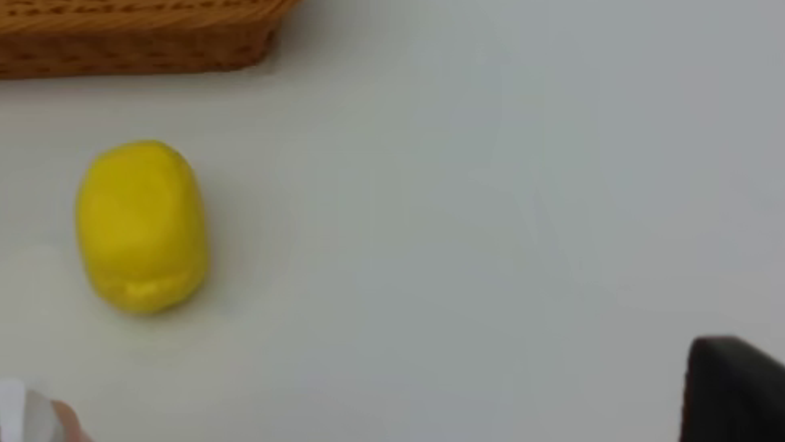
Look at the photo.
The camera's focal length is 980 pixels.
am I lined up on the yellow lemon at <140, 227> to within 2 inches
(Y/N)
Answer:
N
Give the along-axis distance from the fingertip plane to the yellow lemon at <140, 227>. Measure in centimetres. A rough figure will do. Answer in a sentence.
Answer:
Depth-wise, along the approach, the yellow lemon at <140, 227> lies in front of the fingers by 27 centimetres.
